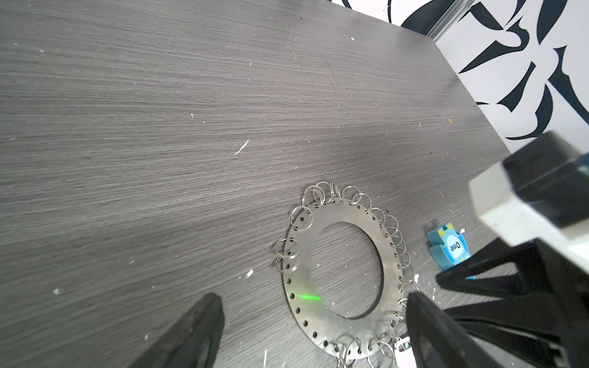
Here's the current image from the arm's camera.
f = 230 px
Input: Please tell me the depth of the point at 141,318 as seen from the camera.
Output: I'd say 159 mm.
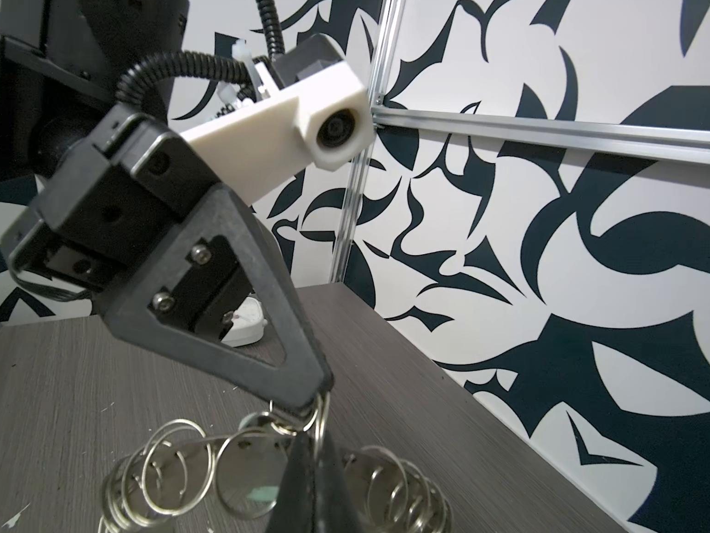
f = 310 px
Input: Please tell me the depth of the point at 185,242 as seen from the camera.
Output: I'd say 107 mm.
